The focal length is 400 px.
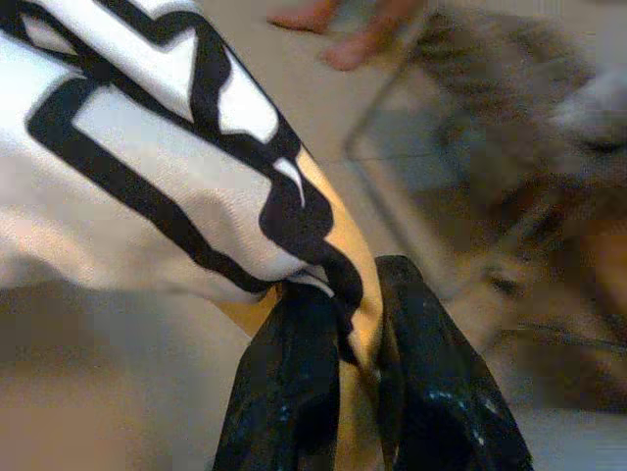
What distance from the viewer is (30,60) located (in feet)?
0.236

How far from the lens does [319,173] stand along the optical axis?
78 millimetres

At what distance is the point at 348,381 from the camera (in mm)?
77

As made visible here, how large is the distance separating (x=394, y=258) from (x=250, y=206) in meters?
0.034

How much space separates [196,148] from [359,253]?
3.5 cm

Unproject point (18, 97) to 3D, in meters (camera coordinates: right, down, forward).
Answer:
(-0.051, -0.024, 0.068)

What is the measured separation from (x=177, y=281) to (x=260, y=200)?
2.3 centimetres

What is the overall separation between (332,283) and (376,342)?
0.014 meters

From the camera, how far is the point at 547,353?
3.019ft

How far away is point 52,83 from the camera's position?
0.070 m

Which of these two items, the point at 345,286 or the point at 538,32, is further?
the point at 538,32

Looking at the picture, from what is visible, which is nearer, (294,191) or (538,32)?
(294,191)

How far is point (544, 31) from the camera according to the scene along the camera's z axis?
82.6cm

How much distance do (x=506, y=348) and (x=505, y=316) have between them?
0.267ft

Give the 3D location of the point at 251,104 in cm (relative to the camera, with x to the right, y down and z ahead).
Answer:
(-1.2, -2.4, 7.2)

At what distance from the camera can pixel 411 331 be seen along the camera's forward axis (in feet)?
0.219

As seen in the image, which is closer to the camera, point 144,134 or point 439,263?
point 144,134

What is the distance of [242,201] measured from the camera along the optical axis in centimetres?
7.0

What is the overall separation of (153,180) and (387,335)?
4.9cm

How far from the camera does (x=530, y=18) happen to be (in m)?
0.829

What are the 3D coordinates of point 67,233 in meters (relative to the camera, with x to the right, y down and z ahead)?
(-0.045, -0.001, 0.072)
